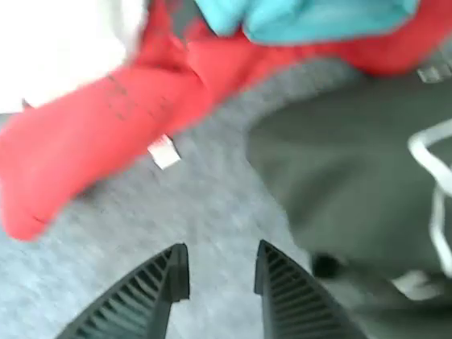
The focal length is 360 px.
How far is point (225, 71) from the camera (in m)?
0.185
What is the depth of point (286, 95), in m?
0.216
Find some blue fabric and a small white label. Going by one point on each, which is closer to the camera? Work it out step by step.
Blue fabric: at (271, 22), depth ≈ 17.3 cm
Small white label: at (164, 153), depth ≈ 22.4 cm
Compare the depths: 17.3 < 22.4
Closer: blue fabric
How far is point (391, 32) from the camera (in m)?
0.197
